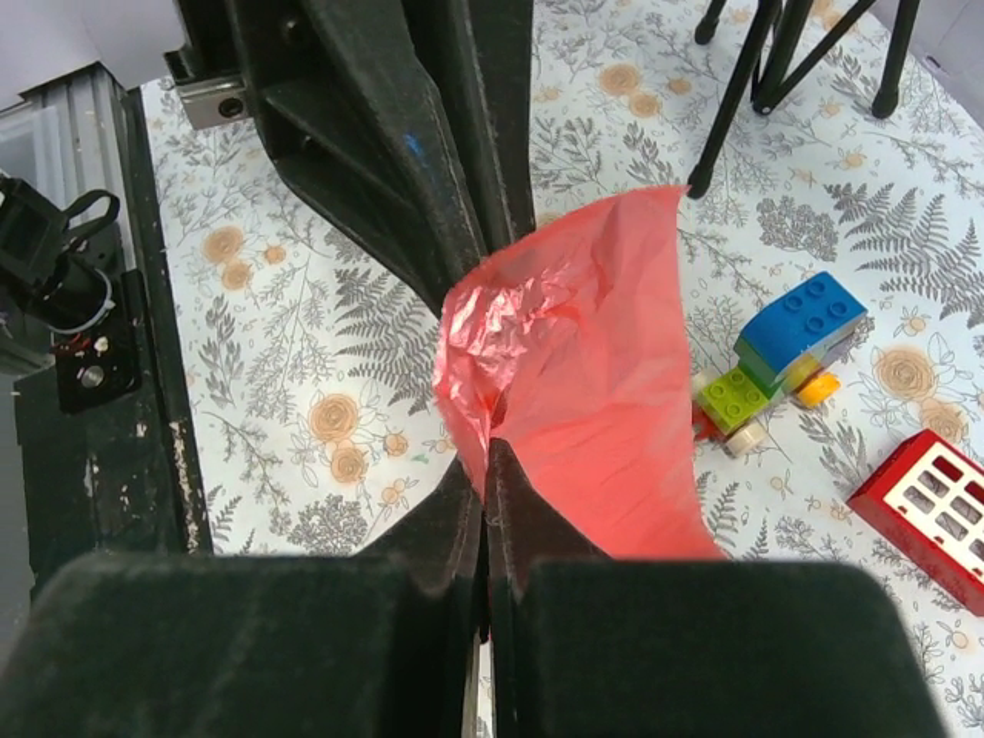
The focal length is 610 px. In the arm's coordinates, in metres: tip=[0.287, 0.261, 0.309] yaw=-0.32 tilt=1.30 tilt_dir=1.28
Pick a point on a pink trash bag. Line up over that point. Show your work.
Pink trash bag: pixel (577, 369)
Where the gripper would land: (486, 453)
Offset right in the picture ~ 0.022 m
Offset up in the picture ~ 0.013 m
Picture right, in the arm's axes = (cos(yaw), sin(yaw)) = (cos(-0.32), sin(-0.32)) = (0.949, -0.315)
Picture up, in the arm's axes = (-sin(yaw), cos(yaw)) = (0.315, 0.949)
Move = offset right * picture right + offset up * picture up = 0.022 * (0.949, -0.315) + 0.013 * (0.315, 0.949) = (0.025, 0.005) m
Goal = tip + move = (0.287, 0.261) + (0.025, 0.005) = (0.312, 0.266) m
Distance to move = sqrt(0.025**2 + 0.005**2) = 0.025 m
Lined up to begin with (within 0.02 m)? 0.025 >= 0.02, so no
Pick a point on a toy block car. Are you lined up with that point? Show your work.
Toy block car: pixel (778, 362)
Where the gripper would land: (486, 453)
Offset right in the picture ~ 0.138 m
Offset up in the picture ~ 0.101 m
Picture right, in the arm's axes = (cos(yaw), sin(yaw)) = (cos(-0.32), sin(-0.32)) = (0.949, -0.315)
Picture up, in the arm's axes = (-sin(yaw), cos(yaw)) = (0.315, 0.949)
Move = offset right * picture right + offset up * picture up = 0.138 * (0.949, -0.315) + 0.101 * (0.315, 0.949) = (0.163, 0.052) m
Goal = tip + move = (0.287, 0.261) + (0.163, 0.052) = (0.450, 0.313) m
Distance to move = sqrt(0.163**2 + 0.052**2) = 0.171 m
Lined up (within 0.02 m)? 0.171 >= 0.02, so no
